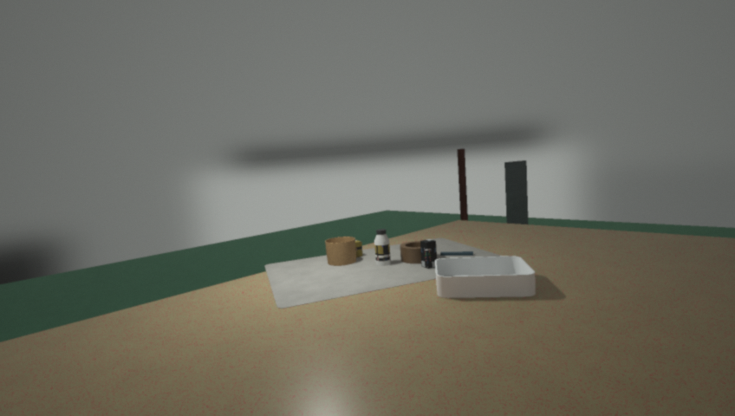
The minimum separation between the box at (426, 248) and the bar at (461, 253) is 106 mm.
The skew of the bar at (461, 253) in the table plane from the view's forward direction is 74°.
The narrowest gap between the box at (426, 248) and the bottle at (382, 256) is 103 mm.
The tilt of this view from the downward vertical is 84°.
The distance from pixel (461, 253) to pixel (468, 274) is 213 mm.
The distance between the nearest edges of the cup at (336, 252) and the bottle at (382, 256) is 76 mm.
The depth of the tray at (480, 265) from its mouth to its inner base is 46 mm.
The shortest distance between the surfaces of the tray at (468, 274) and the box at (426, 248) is 81 mm.
